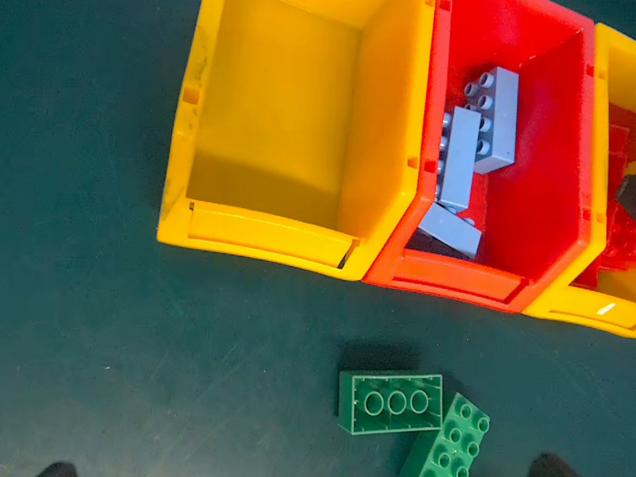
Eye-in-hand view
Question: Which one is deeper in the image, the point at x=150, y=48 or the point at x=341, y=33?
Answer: The point at x=341, y=33.

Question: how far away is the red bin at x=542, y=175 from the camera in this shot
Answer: 11.9 inches.

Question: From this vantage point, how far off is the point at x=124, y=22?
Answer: 10.0 inches.

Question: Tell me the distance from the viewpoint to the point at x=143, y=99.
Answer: 10.1 inches.

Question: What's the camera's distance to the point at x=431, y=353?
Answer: 12.4 inches.

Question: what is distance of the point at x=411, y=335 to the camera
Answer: 12.2 inches.

